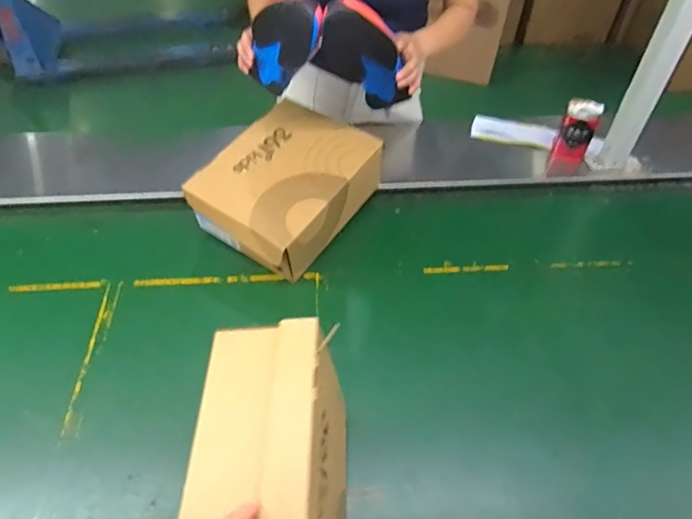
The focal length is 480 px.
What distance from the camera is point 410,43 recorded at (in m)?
0.800

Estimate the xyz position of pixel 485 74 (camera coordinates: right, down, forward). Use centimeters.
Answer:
(73.3, -97.1, 251.6)

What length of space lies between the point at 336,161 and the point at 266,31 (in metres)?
0.256

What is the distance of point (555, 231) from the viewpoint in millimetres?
933

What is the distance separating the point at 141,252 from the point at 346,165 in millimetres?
446

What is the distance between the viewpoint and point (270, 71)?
0.807 metres

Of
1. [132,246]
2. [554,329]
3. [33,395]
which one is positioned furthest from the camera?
[132,246]

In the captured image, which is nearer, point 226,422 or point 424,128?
point 226,422

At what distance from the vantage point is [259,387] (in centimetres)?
47.9

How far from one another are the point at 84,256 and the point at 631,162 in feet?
3.739

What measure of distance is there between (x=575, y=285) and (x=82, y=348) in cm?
85.1

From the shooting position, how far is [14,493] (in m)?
0.651

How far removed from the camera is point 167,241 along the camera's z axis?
3.167ft

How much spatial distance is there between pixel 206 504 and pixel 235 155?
623 mm

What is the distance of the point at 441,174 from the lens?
103.6 cm

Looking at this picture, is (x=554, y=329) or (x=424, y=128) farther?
(x=424, y=128)

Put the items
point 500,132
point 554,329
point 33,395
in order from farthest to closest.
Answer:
point 500,132 → point 554,329 → point 33,395

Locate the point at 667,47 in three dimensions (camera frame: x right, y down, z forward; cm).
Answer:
(55.2, -36.3, 82.2)

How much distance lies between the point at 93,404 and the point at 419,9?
915mm

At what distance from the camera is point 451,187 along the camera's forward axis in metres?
1.023

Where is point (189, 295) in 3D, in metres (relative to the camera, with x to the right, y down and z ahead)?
(-0.279, 0.064, 0.853)

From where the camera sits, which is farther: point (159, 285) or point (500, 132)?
point (500, 132)

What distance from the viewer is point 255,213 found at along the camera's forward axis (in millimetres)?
821
